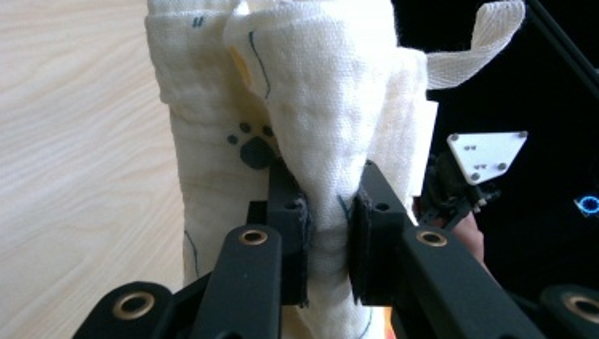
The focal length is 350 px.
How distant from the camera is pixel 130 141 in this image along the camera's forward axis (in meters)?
0.285

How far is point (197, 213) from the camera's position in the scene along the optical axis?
118 millimetres

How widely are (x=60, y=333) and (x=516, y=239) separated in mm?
1413

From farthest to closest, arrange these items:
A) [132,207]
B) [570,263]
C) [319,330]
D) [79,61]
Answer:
[570,263]
[79,61]
[132,207]
[319,330]

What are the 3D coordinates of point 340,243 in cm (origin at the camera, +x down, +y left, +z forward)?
(1.9, -1.0, 9.0)

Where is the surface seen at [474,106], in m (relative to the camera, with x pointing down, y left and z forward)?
(-0.202, -0.556, 1.112)

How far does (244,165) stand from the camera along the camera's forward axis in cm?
10.6

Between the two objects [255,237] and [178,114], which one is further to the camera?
[178,114]

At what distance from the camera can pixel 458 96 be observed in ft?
3.638

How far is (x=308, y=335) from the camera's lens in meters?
0.103

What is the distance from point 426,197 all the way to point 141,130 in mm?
287

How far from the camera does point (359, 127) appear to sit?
84mm

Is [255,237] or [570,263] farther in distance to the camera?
[570,263]

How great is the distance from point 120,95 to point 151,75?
0.048 meters

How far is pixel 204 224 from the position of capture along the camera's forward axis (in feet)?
0.387

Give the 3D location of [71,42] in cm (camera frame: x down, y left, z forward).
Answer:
(-11.4, 20.4, 30.0)

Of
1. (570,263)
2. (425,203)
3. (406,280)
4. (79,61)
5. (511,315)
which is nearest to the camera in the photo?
(511,315)

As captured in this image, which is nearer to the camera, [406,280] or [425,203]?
[406,280]

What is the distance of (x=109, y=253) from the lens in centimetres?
22.6

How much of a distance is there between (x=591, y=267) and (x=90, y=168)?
1.468 meters

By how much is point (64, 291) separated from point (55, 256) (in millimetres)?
22

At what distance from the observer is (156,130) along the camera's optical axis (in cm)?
31.0

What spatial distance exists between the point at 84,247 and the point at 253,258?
20.2 cm
